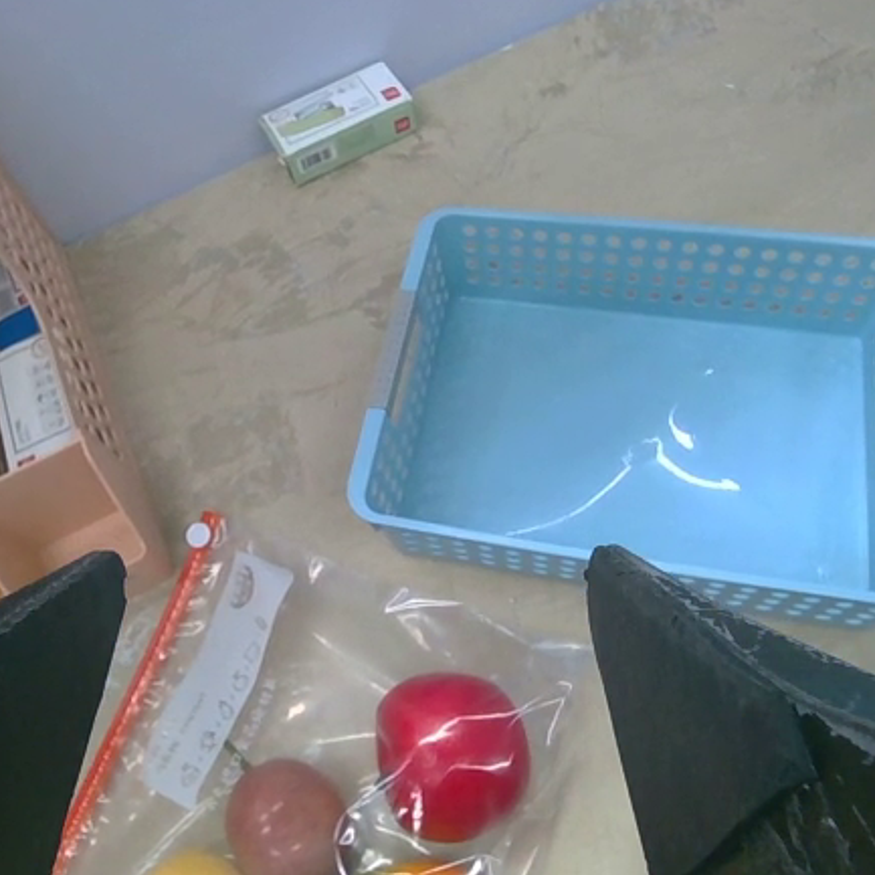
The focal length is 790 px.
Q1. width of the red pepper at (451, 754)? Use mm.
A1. 73

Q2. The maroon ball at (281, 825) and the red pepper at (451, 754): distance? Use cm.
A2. 9.4

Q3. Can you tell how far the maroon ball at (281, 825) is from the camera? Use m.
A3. 0.378

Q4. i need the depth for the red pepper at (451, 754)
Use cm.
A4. 35.7

